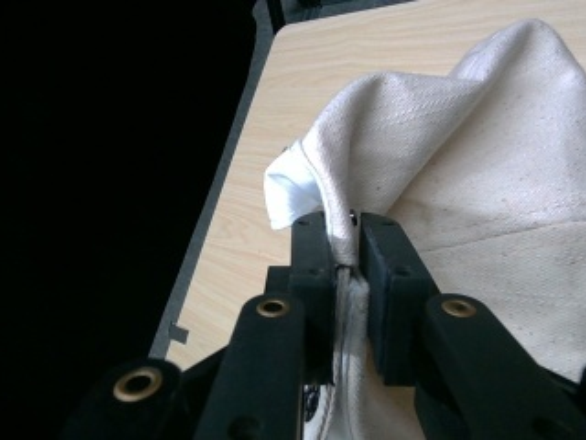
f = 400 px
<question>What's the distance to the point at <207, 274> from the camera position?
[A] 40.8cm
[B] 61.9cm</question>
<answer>[B]</answer>
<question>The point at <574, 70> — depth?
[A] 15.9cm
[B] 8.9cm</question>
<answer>[A]</answer>
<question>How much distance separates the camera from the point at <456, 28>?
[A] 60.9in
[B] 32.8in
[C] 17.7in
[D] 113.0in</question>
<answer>[C]</answer>
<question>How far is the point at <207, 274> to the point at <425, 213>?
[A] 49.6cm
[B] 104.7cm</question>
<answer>[A]</answer>
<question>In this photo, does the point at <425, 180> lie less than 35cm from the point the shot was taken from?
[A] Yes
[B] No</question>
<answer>[A]</answer>
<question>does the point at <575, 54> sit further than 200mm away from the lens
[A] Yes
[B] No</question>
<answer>[A]</answer>
